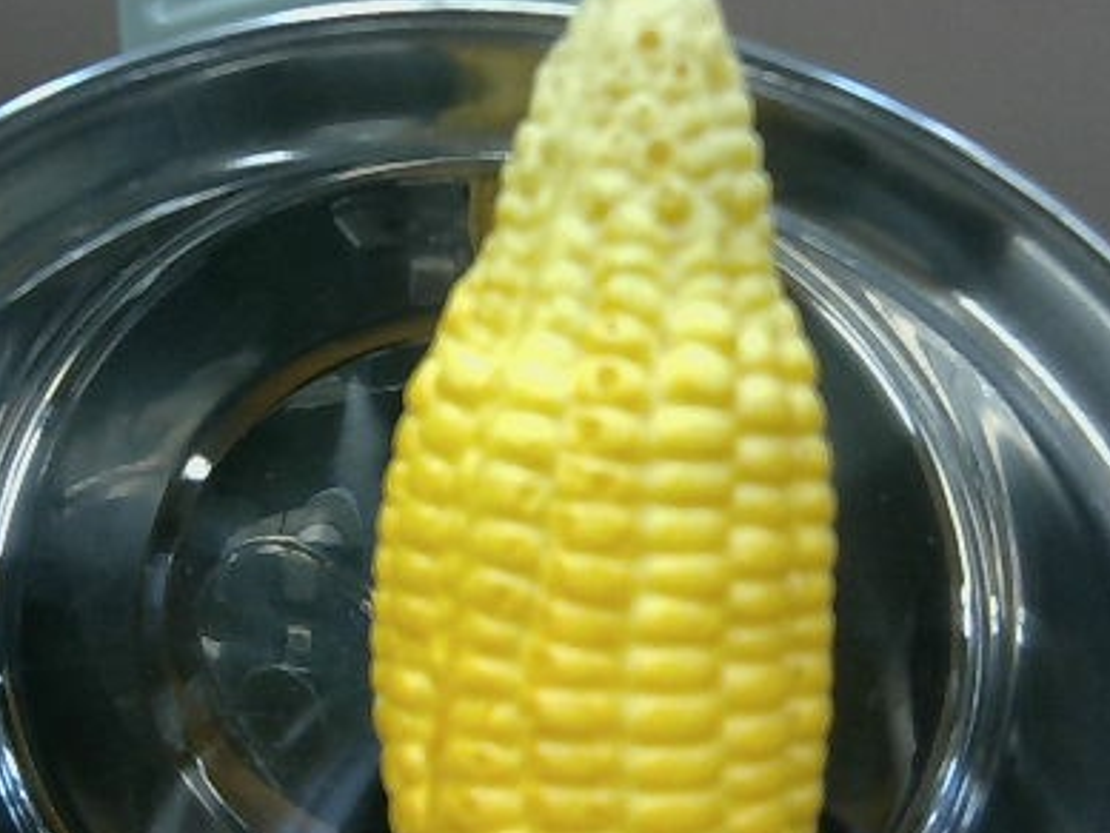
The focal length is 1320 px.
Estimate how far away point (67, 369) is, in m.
0.246
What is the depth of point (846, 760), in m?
0.266
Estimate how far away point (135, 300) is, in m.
0.244
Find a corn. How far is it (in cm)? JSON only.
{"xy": [603, 631], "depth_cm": 12.0}
